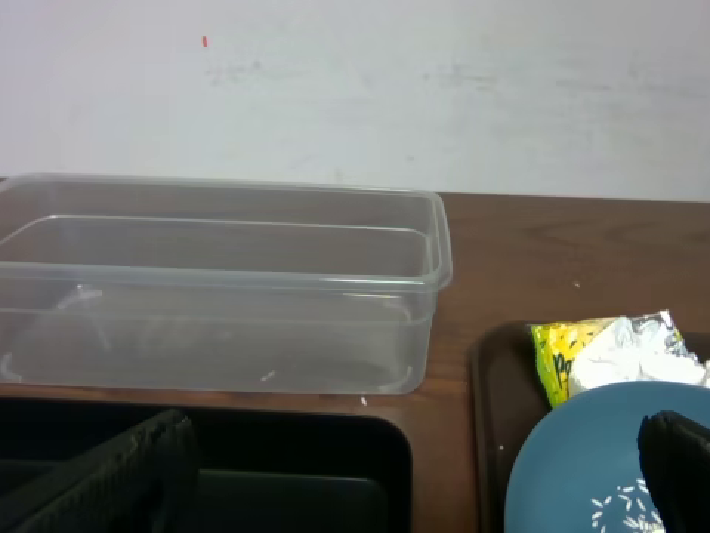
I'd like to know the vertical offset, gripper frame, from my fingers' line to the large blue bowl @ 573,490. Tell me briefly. 14.4 centimeters down in the tool frame.
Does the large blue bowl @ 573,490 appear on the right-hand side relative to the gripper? Yes
